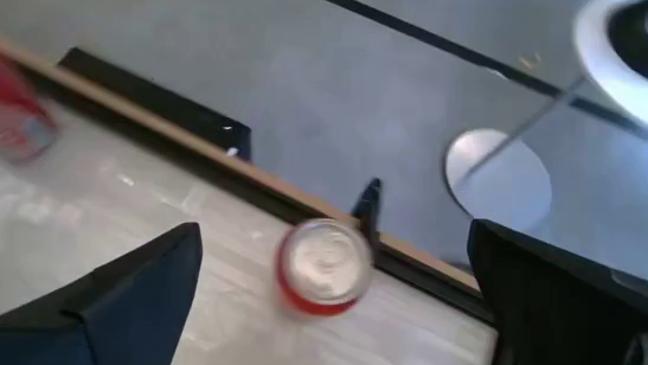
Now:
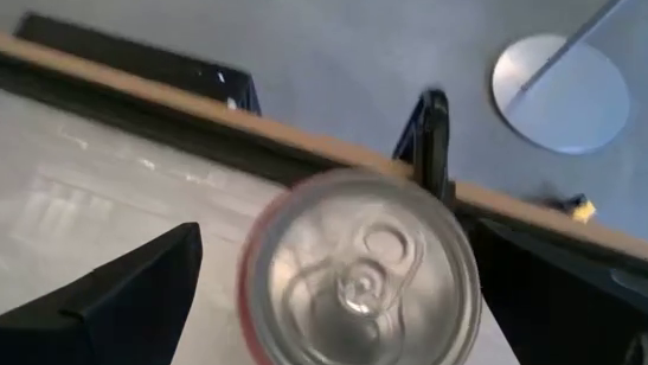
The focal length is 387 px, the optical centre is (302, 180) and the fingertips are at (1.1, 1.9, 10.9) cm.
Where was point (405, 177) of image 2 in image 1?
[354, 226]
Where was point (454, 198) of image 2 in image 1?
[378, 242]
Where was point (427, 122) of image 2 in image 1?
[370, 196]
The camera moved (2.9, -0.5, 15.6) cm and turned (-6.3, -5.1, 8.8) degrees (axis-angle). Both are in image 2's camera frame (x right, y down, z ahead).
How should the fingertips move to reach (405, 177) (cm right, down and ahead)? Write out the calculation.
In image 1: (354, 226)
Lens distortion: small
With the camera's turn undone = (354, 226) rotated by (6.3, 5.1, -8.8) degrees = (392, 173)
Disparity in x = 392 − 405 = -13 px
Pixels from centre = 392 − 302 = 90 px
Depth = (focal length × move right − pixels from centre × move ahead) ÷ disparity = (387 × 2.9 − 90 × 15.6) ÷ (-13) = (1122.3 − 1404) ÷ (-13) = -281.7 ÷ (-13) = 21.7 cm
Right of the camera = (x − centre x) × depth ÷ focal length = (405 − 302) × 21.7 ÷ 387 = 5.8 cm
Down from the camera = (y − centre y) × depth ÷ focal length = (177 − 180) × 21.7 ÷ 387 = -0.2 cm
Offset = (right, down, depth) − fingertips = (5.8, -0.2, 21.7) − (1.1, 1.9, 10.9) = (4.7, -2.1, 10.8) cm
Between the fingers? no
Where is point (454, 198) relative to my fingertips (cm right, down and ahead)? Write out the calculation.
In image 1: (378, 242)
Lens distortion: small
With the camera's turn undone = (378, 242) rotated by (6.3, 5.1, -8.8) degrees = (419, 185)
Disparity in x = 419 − 454 = -35 px
Pixels from centre = 419 − 302 = 117 px
Depth = (focal length × move right − pixels from centre × move ahead) ÷ disparity = (387 × 2.9 − 117 × 15.6) ÷ (-35) = (1122.3 − 1825.2) ÷ (-35) = -702.9 ÷ (-35) = 20.1 cm
Right of the camera = (x − centre x) × depth ÷ focal length = (454 − 302) × 20.1 ÷ 387 = 7.9 cm
Down from the camera = (y − centre y) × depth ÷ focal length = (198 − 180) × 20.1 ÷ 387 = 0.9 cm
Offset = (right, down, depth) − fingertips = (7.9, 0.9, 20.1) − (1.1, 1.9, 10.9) = (6.8, -1.0, 9.2) cm
Between the fingers? no
